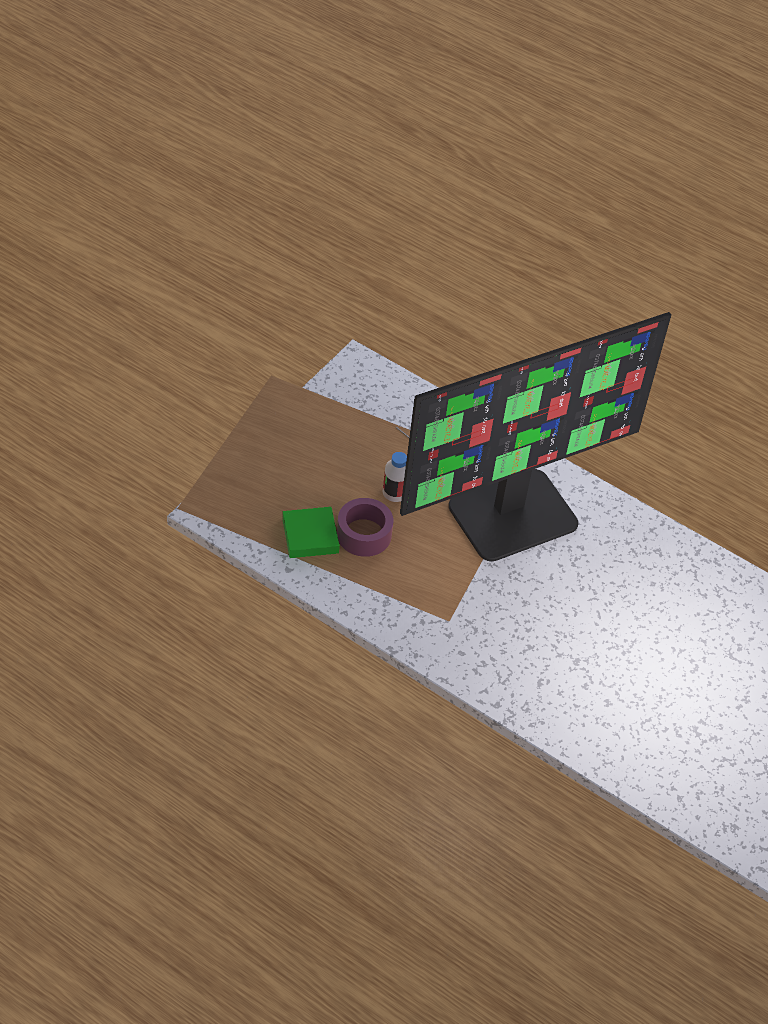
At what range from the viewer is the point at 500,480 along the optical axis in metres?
3.331

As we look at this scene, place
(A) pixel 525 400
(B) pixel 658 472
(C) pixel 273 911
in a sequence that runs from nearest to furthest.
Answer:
(A) pixel 525 400
(C) pixel 273 911
(B) pixel 658 472

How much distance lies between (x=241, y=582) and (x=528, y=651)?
1.355m

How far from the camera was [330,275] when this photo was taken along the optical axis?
517.7 centimetres

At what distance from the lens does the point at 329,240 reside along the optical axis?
17.293 ft

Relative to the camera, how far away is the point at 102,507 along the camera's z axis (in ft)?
15.002

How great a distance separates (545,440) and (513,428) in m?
0.106

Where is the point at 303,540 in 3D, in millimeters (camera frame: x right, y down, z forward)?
(-153, 54, 3349)

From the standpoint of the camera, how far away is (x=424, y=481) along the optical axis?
3211mm

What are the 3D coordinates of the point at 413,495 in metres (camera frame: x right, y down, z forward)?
(0.054, -0.030, 3.228)

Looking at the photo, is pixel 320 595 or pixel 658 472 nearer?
pixel 320 595

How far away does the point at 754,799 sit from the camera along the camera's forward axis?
3094 mm

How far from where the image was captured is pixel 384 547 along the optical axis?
337.2 centimetres

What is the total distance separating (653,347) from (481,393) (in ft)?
1.213

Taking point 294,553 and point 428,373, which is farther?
point 428,373

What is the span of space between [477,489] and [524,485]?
116mm

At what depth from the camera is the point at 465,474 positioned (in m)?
3.258
